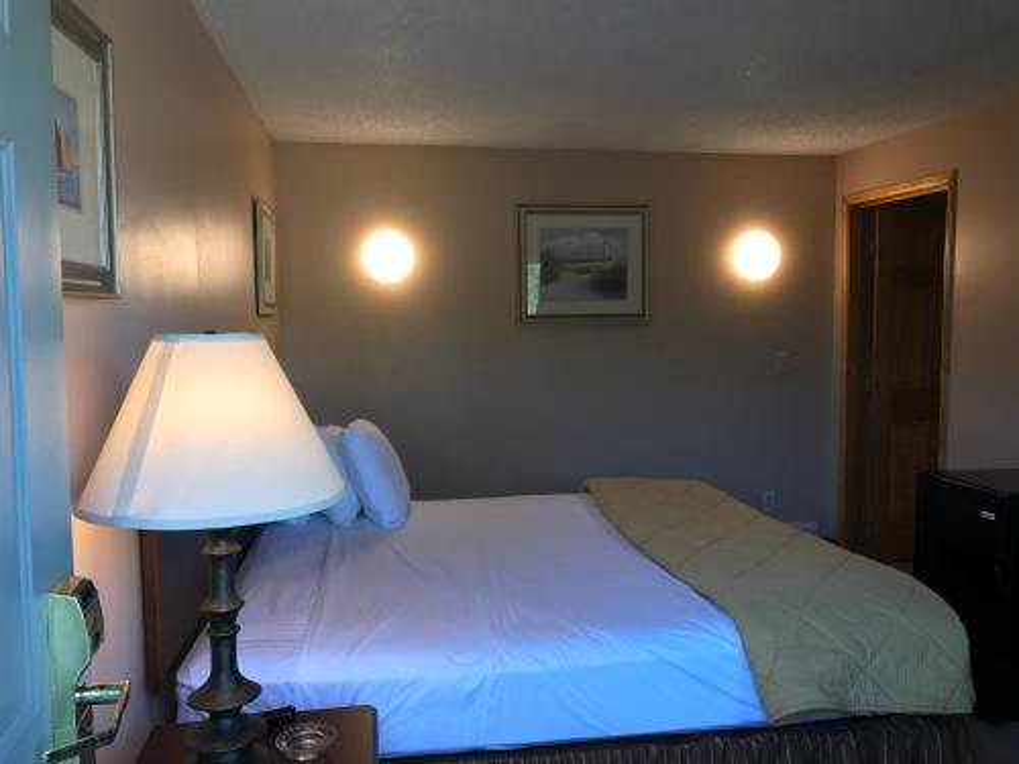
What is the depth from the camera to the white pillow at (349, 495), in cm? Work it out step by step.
Edges: (337, 426), (342, 525)
Actual size parallel to the image plane ≈ 35.1 cm
Size in pixels = √((342 − 337)² + (525 − 426)²) = 99 px
Focal length ≈ 810 px
Depth = focal length × actual size / size in pixels = 810 × 35.1 / 99 = 287.2 cm
